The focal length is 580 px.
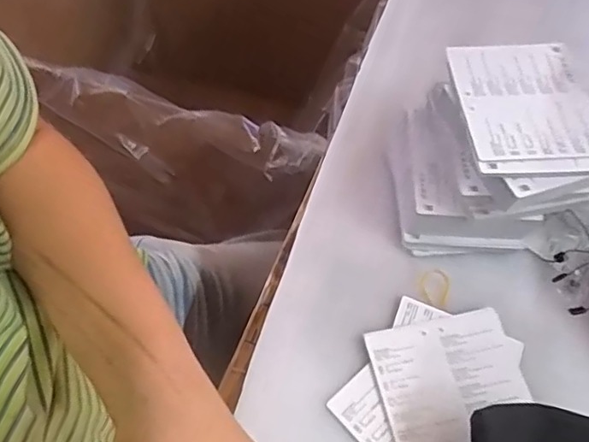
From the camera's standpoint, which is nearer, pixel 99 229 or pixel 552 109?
pixel 99 229

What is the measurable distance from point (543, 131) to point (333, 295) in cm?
18.3

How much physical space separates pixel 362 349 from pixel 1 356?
0.24 metres

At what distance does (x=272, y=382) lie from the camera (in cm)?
40.2

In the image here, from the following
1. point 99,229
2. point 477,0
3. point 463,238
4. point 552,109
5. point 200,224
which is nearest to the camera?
point 99,229

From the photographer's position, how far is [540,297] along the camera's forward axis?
1.468 ft

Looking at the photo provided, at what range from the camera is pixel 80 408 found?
326mm

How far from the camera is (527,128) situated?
0.40m

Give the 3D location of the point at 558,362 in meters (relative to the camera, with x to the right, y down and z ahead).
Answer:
(0.188, 0.102, 0.431)

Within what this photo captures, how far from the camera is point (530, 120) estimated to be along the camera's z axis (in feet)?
1.32

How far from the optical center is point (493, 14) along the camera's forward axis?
568mm

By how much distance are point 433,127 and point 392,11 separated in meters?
0.22

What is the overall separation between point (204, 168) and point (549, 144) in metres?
0.47

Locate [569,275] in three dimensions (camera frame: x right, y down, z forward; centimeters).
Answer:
(20.3, 4.1, 44.8)

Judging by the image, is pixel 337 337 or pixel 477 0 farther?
pixel 477 0

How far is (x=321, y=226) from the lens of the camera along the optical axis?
0.48 m

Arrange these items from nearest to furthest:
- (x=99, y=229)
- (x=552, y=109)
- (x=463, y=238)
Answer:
(x=99, y=229), (x=552, y=109), (x=463, y=238)

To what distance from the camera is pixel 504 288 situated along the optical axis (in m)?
0.45

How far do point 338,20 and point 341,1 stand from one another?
0.106 ft

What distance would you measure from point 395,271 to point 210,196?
41.7 cm

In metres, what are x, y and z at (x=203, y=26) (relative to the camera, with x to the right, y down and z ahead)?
(-0.189, -0.399, 1.172)

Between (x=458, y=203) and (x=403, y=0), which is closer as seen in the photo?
(x=458, y=203)

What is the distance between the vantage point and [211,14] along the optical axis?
3.733 ft
